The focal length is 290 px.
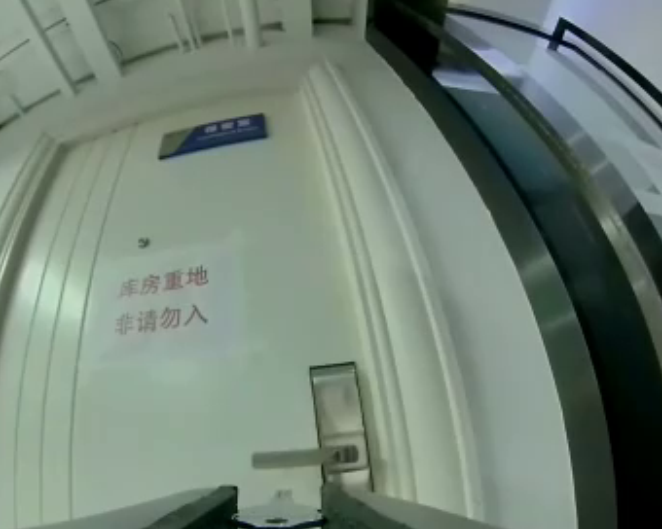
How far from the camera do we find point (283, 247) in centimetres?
54.4

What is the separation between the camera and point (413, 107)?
2.607ft

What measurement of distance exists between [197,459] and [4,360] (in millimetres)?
519

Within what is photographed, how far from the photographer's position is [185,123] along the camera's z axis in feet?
2.609

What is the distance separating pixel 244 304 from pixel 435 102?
0.690 metres

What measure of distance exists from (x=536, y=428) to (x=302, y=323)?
0.388 meters

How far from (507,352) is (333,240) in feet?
1.127

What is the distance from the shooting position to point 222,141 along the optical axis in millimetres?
728

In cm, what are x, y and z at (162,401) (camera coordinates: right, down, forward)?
(-25.8, 20.4, 36.8)

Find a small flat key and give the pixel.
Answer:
[277,524]

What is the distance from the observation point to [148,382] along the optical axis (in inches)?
15.10

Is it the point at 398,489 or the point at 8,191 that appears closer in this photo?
the point at 398,489

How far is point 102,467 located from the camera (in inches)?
11.55

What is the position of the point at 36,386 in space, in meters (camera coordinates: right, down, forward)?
(-0.557, 0.199, 0.350)

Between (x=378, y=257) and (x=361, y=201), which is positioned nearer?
(x=378, y=257)

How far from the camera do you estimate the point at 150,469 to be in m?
0.306

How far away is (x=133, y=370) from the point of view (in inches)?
15.44
